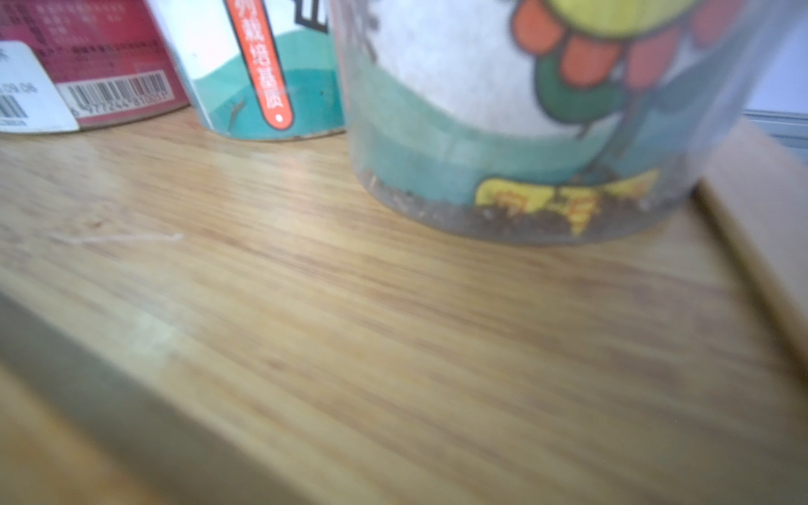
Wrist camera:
Aligning the claw with the teal-and-orange jar seen at x=262, y=87 in the gripper's own frame takes 4 centimeters left and 9 centimeters up.
In the gripper's frame, the red jar seen at x=110, y=53 sits relative to its pointing line, up or down, at 10 centimeters up.
To line the gripper up with the red jar seen at x=110, y=53, it needs to move 10 centimeters left.
